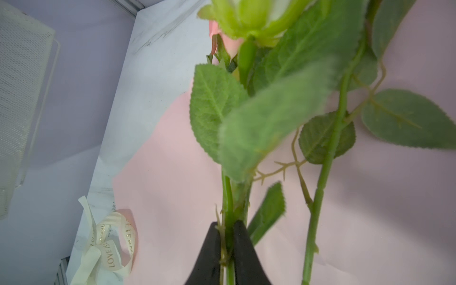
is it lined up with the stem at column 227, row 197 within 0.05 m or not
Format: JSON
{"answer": true}
